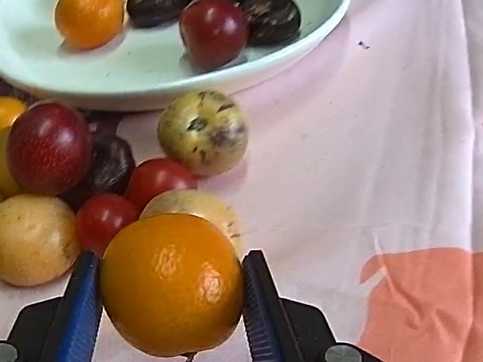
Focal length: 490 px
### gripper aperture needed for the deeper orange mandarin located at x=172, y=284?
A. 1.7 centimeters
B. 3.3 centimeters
B.

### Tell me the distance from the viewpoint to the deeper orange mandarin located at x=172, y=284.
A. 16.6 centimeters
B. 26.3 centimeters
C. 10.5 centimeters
C.

